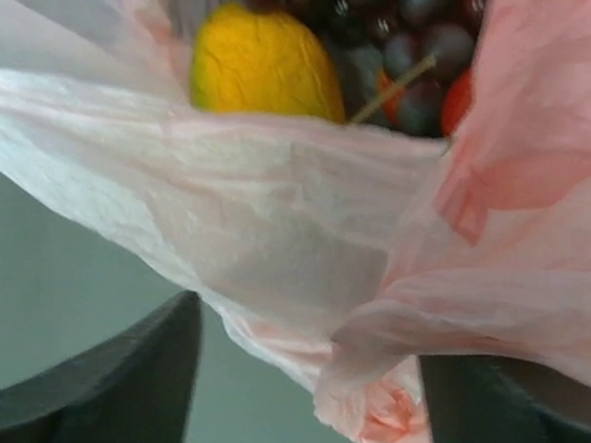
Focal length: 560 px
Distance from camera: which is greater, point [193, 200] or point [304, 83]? point [304, 83]
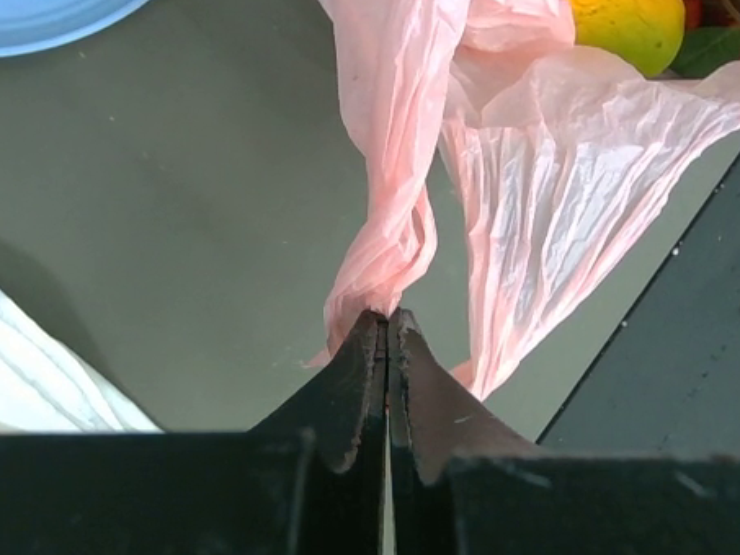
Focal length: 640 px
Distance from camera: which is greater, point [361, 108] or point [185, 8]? point [185, 8]
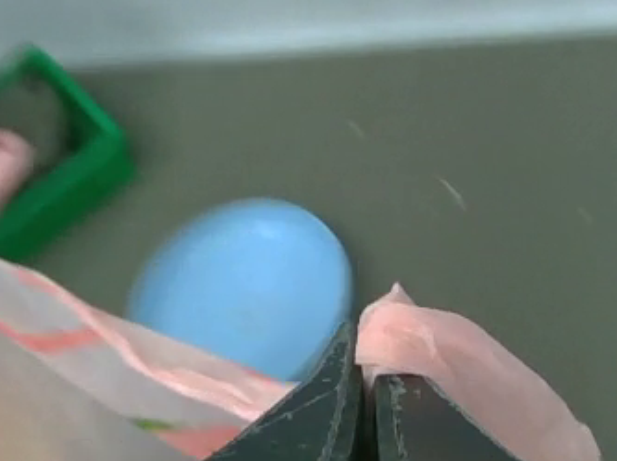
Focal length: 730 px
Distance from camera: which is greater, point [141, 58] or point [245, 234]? point [141, 58]
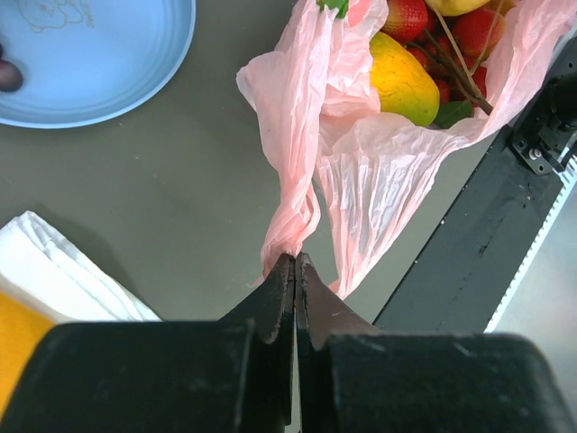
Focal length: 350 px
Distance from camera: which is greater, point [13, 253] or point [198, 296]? point [198, 296]
